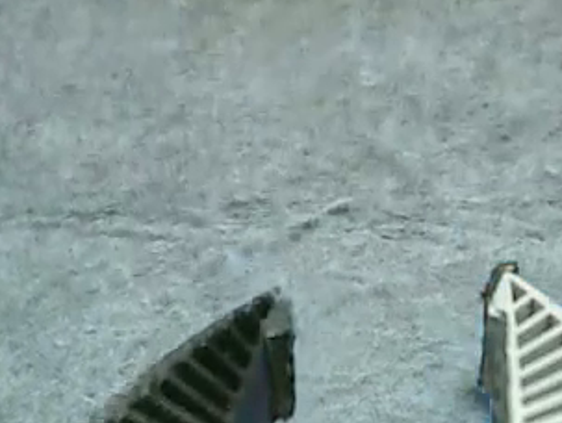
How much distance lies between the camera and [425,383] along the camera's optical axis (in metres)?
0.235

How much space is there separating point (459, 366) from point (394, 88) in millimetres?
87

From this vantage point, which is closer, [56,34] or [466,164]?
[466,164]

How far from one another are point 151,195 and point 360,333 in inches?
3.13

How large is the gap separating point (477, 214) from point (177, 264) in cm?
9.3

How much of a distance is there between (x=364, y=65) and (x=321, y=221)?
5.2cm

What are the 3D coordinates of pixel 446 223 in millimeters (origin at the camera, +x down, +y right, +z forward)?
(4, 49, 245)

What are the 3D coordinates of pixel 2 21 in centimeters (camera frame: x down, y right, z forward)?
(-6.6, -9.6, 29.7)

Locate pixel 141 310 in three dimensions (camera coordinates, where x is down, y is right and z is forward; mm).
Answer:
(30, -42, 260)

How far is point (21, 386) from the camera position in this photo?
10.32 inches

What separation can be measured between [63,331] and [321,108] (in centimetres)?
10.5

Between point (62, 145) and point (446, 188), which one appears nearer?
point (446, 188)

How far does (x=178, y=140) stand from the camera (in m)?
0.270

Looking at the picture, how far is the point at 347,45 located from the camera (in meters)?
0.265

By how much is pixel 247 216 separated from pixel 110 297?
49 mm

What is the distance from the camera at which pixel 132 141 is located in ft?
0.898

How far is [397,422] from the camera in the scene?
23.5 centimetres

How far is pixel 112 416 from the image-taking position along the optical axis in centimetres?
10.0

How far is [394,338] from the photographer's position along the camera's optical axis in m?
0.240

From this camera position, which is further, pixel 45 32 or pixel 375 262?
pixel 45 32

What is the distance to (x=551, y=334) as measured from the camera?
0.108 m
